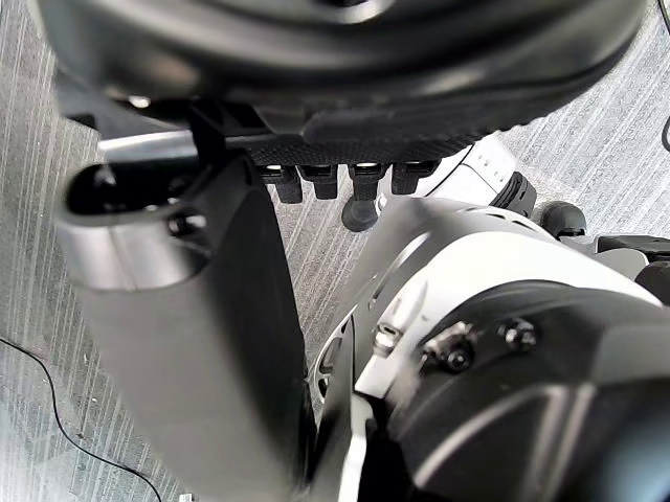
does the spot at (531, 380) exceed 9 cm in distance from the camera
Nope.

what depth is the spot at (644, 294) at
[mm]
104

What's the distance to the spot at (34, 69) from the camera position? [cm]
62.5

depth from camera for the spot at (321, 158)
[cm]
8.5

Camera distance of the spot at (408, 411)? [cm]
7.6

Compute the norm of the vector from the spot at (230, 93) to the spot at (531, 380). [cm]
7.1

